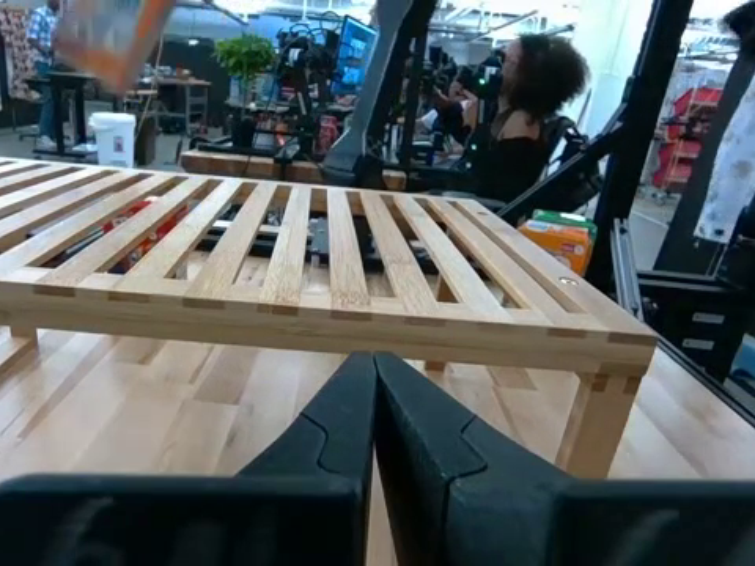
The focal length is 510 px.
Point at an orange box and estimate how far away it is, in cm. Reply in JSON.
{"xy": [567, 242], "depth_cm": 66.8}
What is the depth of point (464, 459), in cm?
6.2
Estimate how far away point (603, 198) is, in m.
0.729
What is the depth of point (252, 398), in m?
0.423
